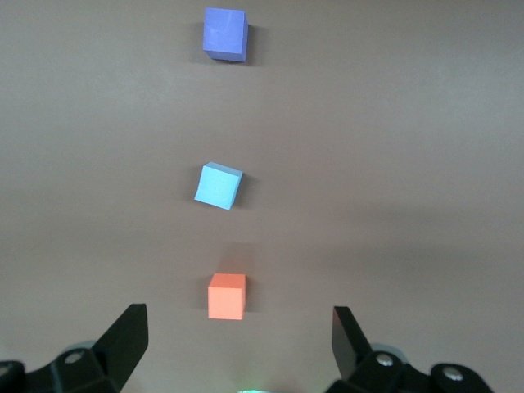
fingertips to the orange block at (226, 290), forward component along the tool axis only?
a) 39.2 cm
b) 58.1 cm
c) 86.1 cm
a
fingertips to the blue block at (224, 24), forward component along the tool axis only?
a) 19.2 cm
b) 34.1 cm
b
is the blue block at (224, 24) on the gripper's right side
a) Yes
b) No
b
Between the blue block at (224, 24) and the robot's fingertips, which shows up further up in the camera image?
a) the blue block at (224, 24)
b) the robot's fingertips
a
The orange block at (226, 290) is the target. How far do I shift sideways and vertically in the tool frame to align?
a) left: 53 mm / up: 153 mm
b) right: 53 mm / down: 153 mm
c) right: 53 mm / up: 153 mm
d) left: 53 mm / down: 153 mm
d
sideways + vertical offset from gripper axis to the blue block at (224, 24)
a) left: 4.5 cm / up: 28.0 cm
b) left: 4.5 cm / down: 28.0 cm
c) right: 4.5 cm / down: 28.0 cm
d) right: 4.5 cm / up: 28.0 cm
a
